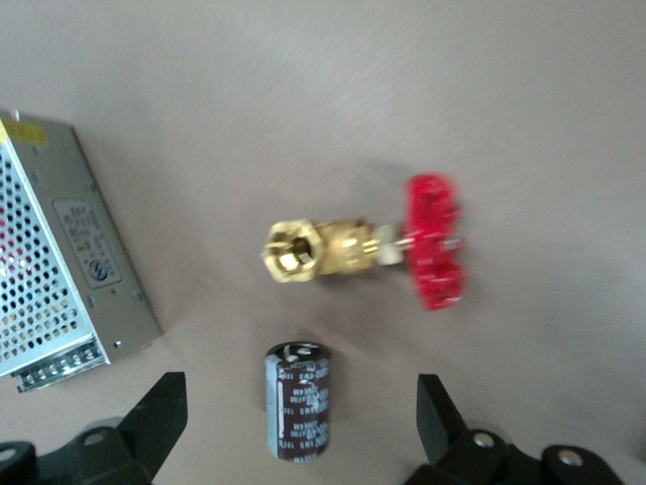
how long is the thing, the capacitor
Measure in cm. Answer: 5.3
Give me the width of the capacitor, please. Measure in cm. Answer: 3.0
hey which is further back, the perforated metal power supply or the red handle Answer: perforated metal power supply
